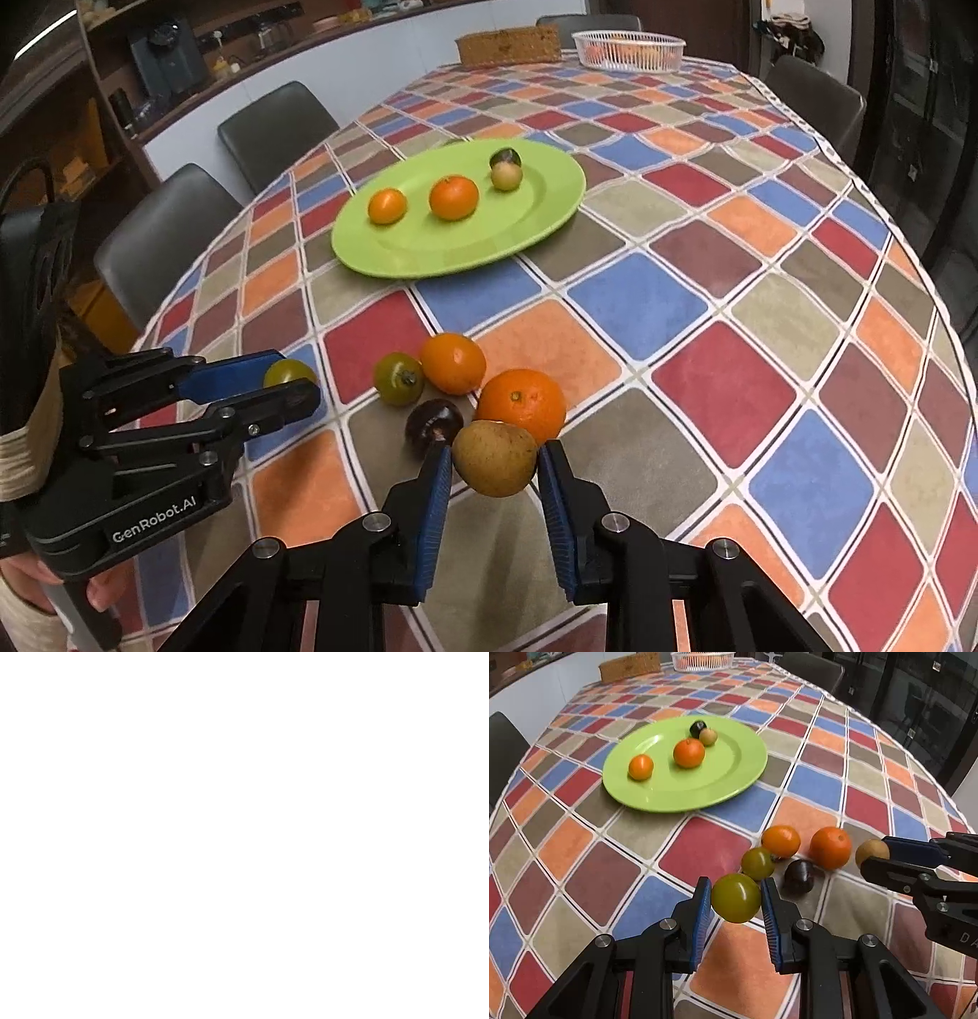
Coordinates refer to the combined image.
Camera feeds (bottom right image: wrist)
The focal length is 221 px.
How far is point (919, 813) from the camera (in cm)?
25.5
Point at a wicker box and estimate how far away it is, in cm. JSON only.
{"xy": [629, 667], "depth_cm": 61.9}
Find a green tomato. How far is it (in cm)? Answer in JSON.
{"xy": [735, 898], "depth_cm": 11.2}
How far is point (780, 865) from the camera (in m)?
0.195
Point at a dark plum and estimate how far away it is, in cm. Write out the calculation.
Position in the image: (798, 875)
Opposite edges: (798, 894), (799, 859)
Apparent size = √((799 - 798)² + (894 - 859)²) = 35 px
Physical size ≈ 2.9 cm
Distance from the camera = focal length × physical size / apparent size = 221 × 2.9 / 35 = 18.3 cm
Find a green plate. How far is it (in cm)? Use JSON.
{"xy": [723, 785], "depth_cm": 23.6}
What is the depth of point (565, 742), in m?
0.341
